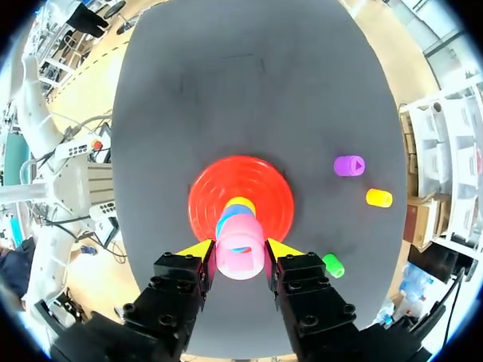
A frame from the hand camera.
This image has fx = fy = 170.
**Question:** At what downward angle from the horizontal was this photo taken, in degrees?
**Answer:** About 85 deg

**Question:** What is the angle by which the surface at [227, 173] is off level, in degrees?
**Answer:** About 3 deg

